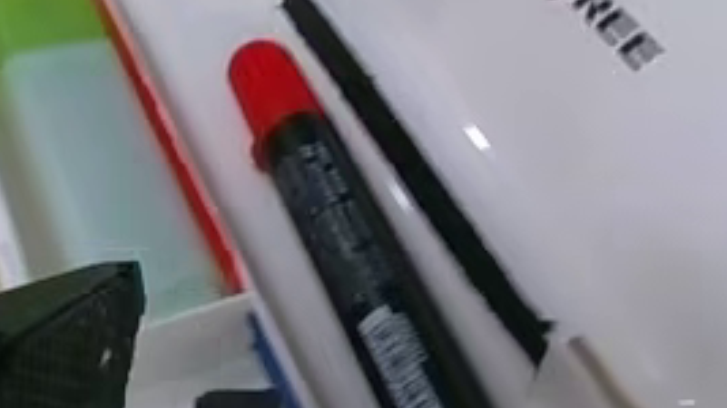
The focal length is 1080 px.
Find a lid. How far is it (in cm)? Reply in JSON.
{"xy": [676, 69], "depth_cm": 20.5}
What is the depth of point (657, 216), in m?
0.202
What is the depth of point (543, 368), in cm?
21.0
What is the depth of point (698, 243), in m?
0.195
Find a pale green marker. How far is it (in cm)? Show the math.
Location: (107, 194)
Opposite edges: (28, 169), (144, 115)
Size in pixels = √((144 − 28)² + (169 − 115)²) = 128 px
Real size ≈ 2.8 cm
Depth = focal length × real size / size in pixels = 1080 × 2.8 / 128 = 23.6 cm
